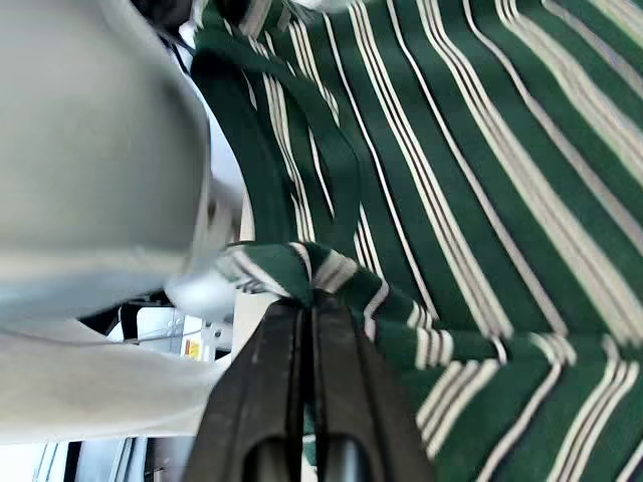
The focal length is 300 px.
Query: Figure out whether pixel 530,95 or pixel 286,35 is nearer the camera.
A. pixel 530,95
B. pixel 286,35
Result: A
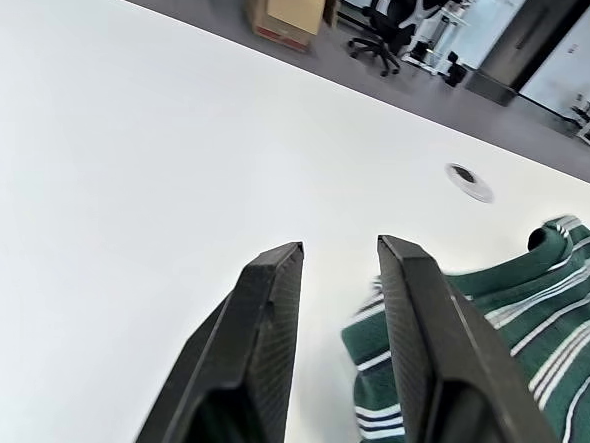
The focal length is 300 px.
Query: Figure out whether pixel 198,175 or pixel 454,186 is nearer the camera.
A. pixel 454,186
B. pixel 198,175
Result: B
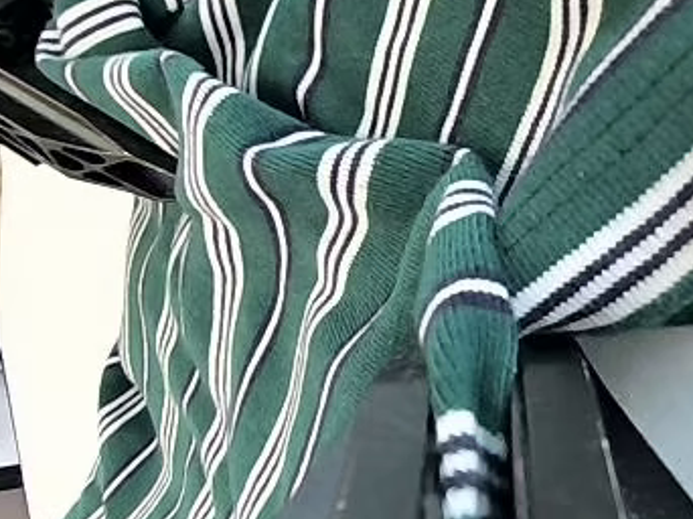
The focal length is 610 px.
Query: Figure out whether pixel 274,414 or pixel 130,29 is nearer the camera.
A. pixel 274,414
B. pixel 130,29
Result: A
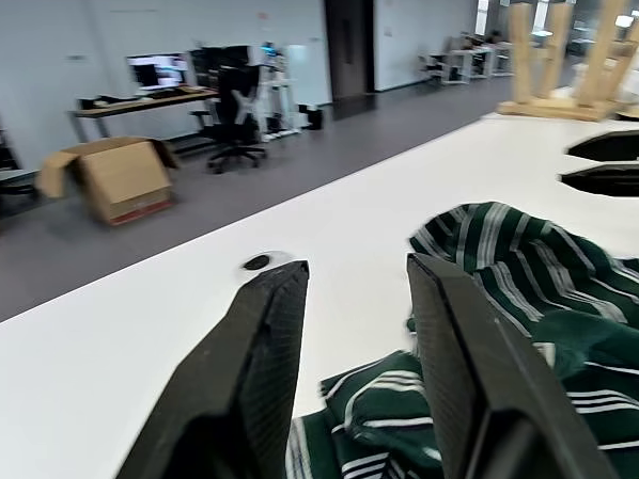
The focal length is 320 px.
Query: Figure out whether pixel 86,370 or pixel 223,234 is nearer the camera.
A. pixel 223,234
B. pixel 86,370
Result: B
